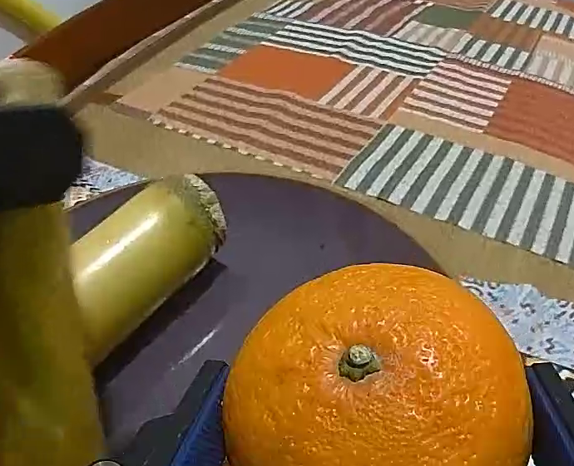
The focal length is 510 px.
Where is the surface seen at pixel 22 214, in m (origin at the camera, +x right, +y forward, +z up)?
(-0.056, 0.098, 0.004)

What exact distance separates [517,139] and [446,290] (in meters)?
0.52

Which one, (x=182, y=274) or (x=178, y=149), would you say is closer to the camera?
(x=182, y=274)

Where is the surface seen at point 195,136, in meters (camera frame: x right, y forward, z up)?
(-0.113, 0.613, 0.116)

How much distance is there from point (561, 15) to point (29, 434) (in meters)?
1.05

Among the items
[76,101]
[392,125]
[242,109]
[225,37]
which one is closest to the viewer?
[392,125]

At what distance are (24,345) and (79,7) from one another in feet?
4.95

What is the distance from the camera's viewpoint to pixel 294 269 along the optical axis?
0.594ft

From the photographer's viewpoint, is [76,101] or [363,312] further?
[76,101]

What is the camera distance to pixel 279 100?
65.2cm

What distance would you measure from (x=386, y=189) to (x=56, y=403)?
1.441ft

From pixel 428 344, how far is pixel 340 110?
0.56m

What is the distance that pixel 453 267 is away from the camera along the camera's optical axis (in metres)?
0.43

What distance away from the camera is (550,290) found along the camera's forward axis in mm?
401

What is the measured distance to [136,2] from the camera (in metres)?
0.78

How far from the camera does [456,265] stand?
432 mm

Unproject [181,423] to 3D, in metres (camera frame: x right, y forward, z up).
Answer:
(-0.021, 0.093, -0.036)

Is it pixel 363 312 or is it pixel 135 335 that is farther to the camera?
pixel 135 335

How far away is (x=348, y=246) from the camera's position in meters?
0.18

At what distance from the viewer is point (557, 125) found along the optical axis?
0.57 m

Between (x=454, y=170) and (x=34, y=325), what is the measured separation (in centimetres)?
48.9

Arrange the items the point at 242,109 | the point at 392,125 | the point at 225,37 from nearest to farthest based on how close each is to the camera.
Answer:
the point at 392,125
the point at 242,109
the point at 225,37

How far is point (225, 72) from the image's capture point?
2.380 feet
